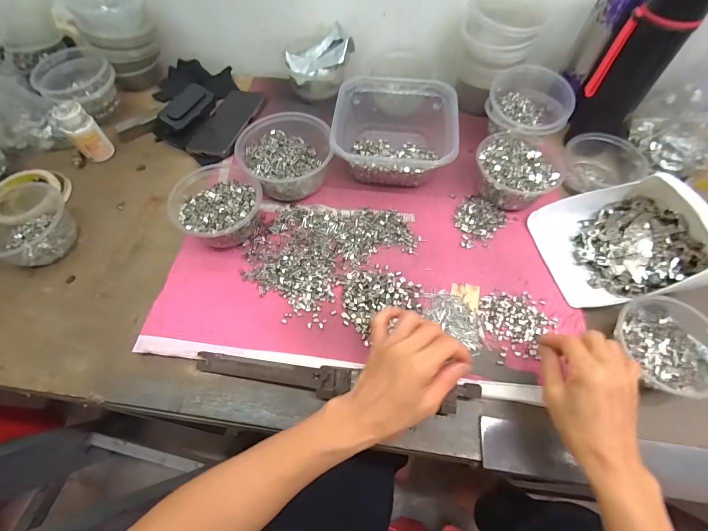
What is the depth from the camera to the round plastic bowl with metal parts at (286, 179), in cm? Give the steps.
Edge pixels: (234, 155), (333, 155)
Real size parallel to the image plane ≈ 14.5 cm
Apparent size = 333 - 234 = 99 px
Focal length ≈ 350 px
Depth = focal length × real size / apparent size = 350 × 14.5 / 99 = 51.3 cm
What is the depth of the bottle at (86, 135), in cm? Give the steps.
Edge pixels: (57, 105), (110, 158)
Real size parallel to the image plane ≈ 11.9 cm
Apparent size = √((110 - 57)² + (158 - 105)²) = 75 px
Depth = focal length × real size / apparent size = 350 × 11.9 / 75 = 55.5 cm
